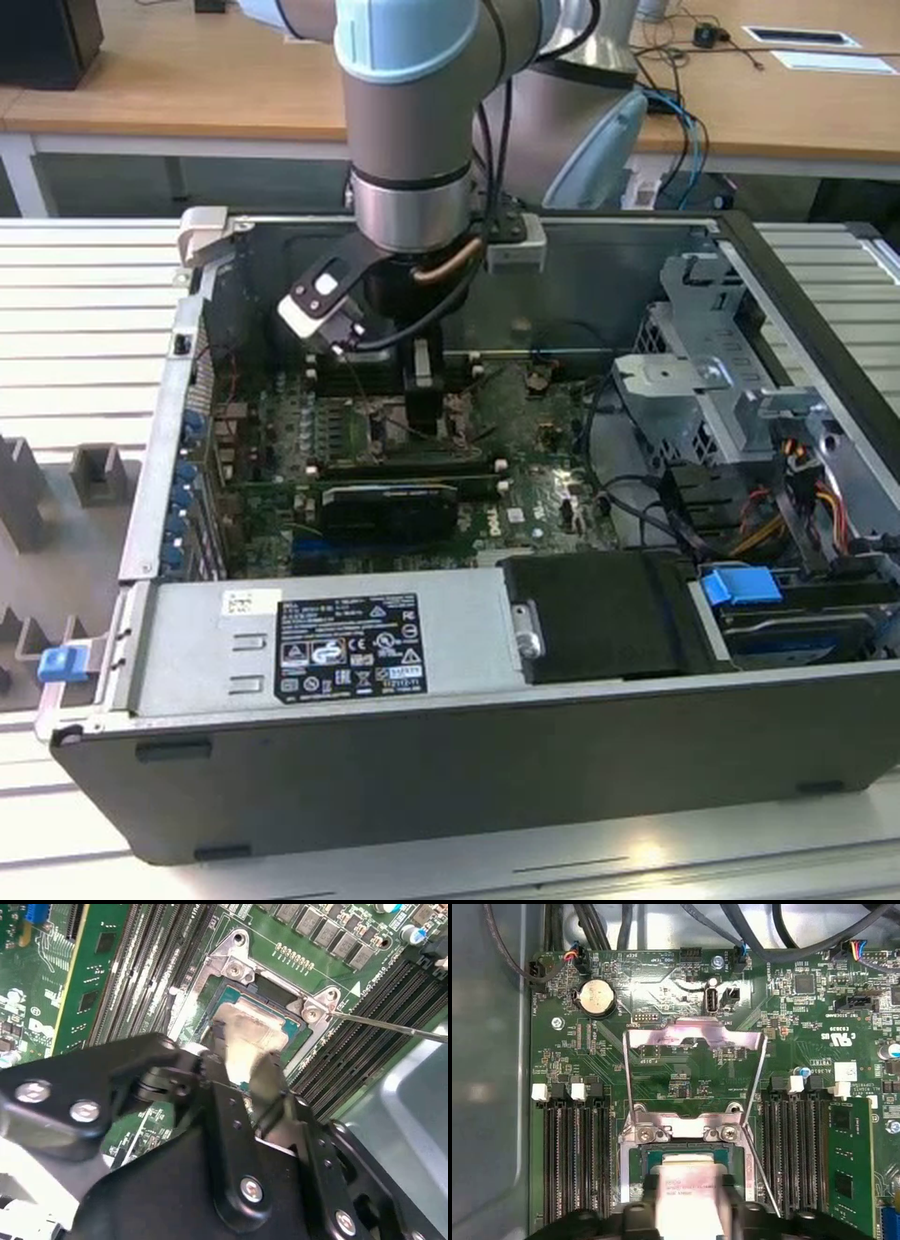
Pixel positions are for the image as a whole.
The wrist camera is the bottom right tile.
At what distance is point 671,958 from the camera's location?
0.578 ft

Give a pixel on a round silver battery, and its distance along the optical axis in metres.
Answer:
(596, 997), 0.167 metres

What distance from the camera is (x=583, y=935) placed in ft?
0.625

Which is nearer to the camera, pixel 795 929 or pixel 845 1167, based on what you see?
pixel 845 1167

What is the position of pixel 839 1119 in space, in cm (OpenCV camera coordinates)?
(8.6, 2.5, 15.4)

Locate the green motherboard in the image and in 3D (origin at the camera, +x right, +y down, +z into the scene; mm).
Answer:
(681, 1079), at (3, 5, 172)

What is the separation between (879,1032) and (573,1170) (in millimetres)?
196

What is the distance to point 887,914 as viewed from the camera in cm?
17.6

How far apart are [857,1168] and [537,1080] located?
17.6 cm

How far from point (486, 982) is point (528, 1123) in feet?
0.255

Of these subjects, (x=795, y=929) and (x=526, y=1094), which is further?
(x=795, y=929)

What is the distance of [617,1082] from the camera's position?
171 millimetres

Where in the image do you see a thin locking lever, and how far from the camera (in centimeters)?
[763,1177], 16.8 centimeters

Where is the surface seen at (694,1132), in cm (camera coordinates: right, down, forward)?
(1.0, 3.4, 16.3)

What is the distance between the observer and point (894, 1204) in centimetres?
16.9

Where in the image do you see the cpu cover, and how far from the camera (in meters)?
[692,1034], 0.126 meters

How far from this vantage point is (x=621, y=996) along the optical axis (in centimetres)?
17.4

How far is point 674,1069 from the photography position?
0.172 meters

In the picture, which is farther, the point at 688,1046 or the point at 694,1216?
the point at 688,1046

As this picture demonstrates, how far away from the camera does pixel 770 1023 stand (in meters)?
0.175

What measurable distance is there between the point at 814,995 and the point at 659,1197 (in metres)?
0.143
